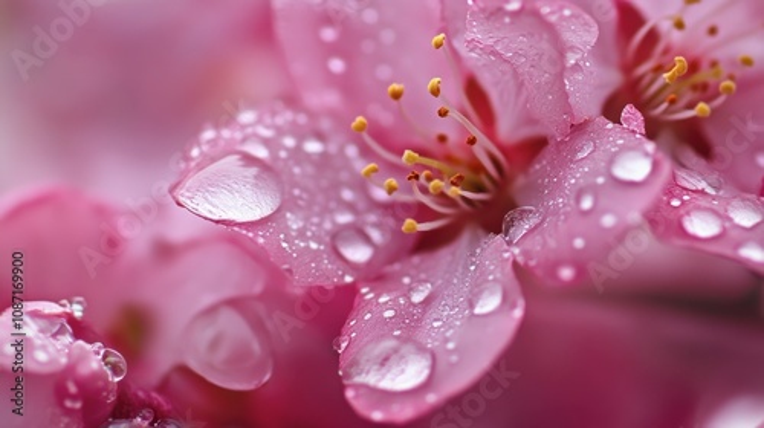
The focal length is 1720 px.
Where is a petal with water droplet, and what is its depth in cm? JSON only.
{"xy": [295, 199], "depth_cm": 9.5}
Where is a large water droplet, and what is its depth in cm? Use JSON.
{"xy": [233, 190], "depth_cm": 9.2}
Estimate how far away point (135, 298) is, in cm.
10.3
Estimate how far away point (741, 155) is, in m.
0.096
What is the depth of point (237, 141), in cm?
9.6
